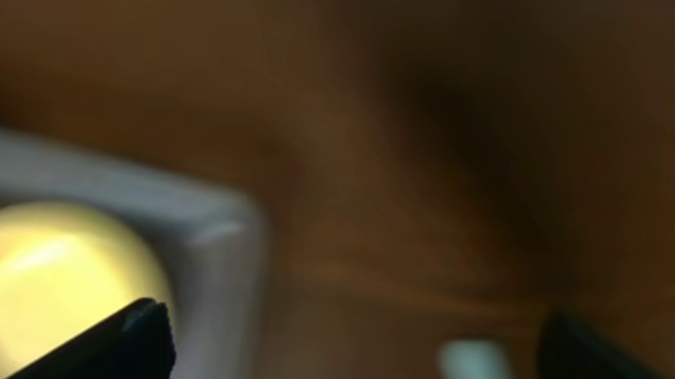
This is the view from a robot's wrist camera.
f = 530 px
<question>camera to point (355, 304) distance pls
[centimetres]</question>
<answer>Roughly 33.9 centimetres</answer>
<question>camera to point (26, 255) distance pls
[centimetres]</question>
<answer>Roughly 27.9 centimetres</answer>
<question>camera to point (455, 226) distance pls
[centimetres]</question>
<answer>Roughly 35.5 centimetres</answer>
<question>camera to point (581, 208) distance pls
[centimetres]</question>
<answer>Roughly 36.9 centimetres</answer>
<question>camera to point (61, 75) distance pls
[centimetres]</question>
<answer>Roughly 33.3 centimetres</answer>
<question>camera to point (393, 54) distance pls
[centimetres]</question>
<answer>Roughly 36.5 centimetres</answer>
